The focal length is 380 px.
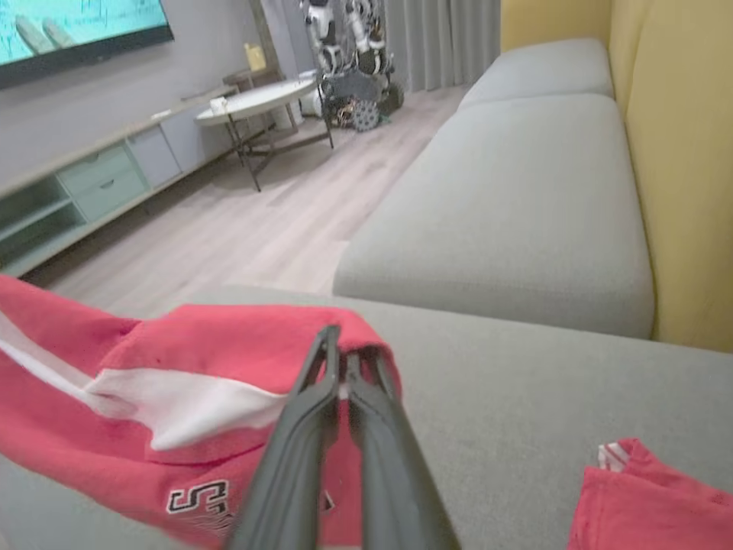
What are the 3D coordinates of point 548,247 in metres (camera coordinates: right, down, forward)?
(0.300, -0.045, 0.649)

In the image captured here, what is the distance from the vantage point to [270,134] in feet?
11.00

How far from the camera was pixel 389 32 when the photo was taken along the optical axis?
338.9cm

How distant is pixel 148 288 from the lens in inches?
61.62

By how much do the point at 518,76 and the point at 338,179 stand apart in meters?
0.97

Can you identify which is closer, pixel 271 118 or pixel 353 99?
pixel 353 99

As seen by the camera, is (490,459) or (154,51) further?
(154,51)

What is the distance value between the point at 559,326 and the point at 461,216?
28.0 cm

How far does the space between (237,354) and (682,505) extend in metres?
0.33

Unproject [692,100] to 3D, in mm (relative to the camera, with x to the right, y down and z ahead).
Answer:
(482, -257, 589)

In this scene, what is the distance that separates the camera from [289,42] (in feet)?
12.17

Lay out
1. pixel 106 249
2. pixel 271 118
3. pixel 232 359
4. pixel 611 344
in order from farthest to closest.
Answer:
pixel 271 118 → pixel 106 249 → pixel 611 344 → pixel 232 359

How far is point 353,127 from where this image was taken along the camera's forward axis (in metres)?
2.98

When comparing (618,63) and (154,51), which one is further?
(154,51)

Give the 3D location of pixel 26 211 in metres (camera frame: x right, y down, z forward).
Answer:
(-1.710, -0.324, 1.778)

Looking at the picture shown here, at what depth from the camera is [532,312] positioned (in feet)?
2.01

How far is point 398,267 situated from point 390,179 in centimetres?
137.2

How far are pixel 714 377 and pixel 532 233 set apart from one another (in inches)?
13.80

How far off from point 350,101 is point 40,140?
79.13 inches

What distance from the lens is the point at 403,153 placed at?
2.25 metres

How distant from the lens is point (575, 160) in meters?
0.89

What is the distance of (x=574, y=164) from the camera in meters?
0.87

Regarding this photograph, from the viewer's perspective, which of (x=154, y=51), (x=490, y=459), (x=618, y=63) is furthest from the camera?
(x=154, y=51)
